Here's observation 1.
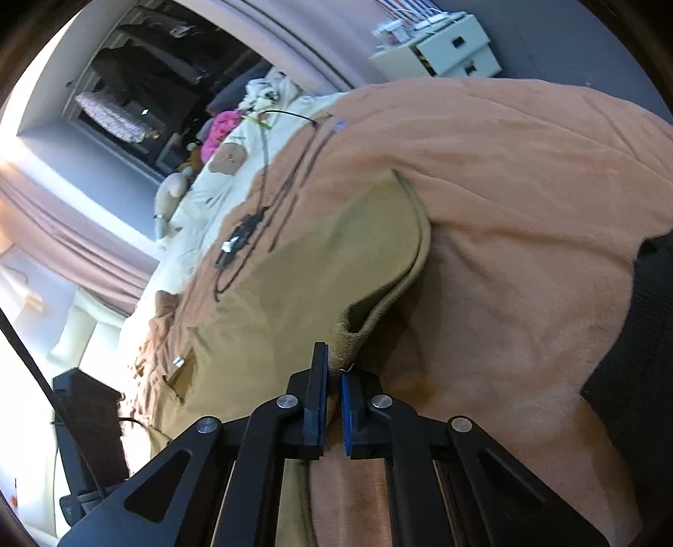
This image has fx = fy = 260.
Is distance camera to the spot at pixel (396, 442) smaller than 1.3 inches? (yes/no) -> no
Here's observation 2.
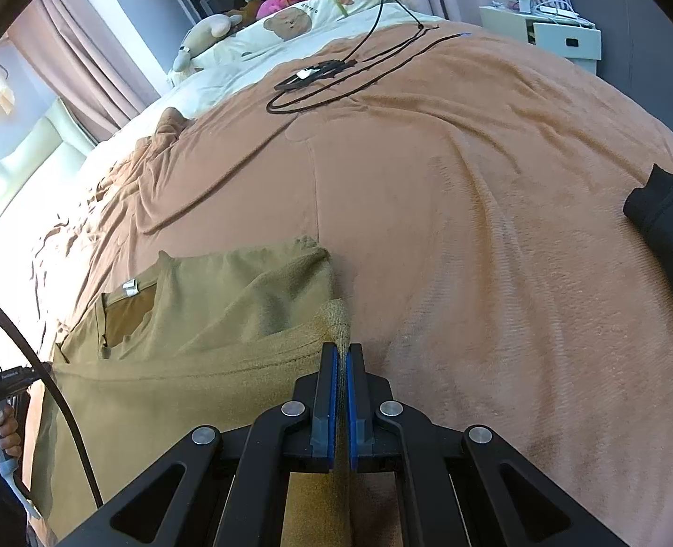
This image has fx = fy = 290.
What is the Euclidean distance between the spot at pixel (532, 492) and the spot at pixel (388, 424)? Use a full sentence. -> The segment joining the spot at pixel (532, 492) and the spot at pixel (388, 424) has a length of 1.7 inches.
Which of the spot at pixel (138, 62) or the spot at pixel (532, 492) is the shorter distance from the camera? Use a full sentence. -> Of the spot at pixel (138, 62) and the spot at pixel (532, 492), the lower depth value goes to the spot at pixel (532, 492).
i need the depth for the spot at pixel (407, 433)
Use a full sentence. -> In camera coordinates, the spot at pixel (407, 433) has a depth of 2.7 inches.
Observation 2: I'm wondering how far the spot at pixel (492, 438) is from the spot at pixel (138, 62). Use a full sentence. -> Taking depth into account, the spot at pixel (138, 62) and the spot at pixel (492, 438) are 71.0 inches apart.
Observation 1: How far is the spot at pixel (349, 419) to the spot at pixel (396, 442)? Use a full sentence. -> Measured in 3D, the distance from the spot at pixel (349, 419) to the spot at pixel (396, 442) is 0.8 inches.
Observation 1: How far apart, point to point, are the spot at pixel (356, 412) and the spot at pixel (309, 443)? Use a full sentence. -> The estimated distance from the spot at pixel (309, 443) to the spot at pixel (356, 412) is 0.7 inches.
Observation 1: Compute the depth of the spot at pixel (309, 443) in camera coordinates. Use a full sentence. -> Seen from the camera, the spot at pixel (309, 443) lies at a depth of 2.6 inches.
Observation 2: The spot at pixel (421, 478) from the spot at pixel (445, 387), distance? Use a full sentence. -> The estimated distance from the spot at pixel (445, 387) to the spot at pixel (421, 478) is 3.9 inches.
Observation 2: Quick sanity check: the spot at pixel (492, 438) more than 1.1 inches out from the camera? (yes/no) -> yes
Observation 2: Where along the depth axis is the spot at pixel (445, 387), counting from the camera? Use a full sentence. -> The spot at pixel (445, 387) sits 5.6 inches from the camera.
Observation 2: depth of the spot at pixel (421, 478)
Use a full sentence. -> The depth of the spot at pixel (421, 478) is 2.1 inches.
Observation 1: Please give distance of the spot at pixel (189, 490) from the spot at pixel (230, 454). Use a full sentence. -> From the spot at pixel (189, 490) to the spot at pixel (230, 454) it is 1.0 inches.
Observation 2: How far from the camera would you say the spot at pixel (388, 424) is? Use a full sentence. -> Relative to the camera, the spot at pixel (388, 424) sits at a depth of 2.9 inches.
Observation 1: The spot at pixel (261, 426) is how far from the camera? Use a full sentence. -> The photo places the spot at pixel (261, 426) at a depth of 2.7 inches.
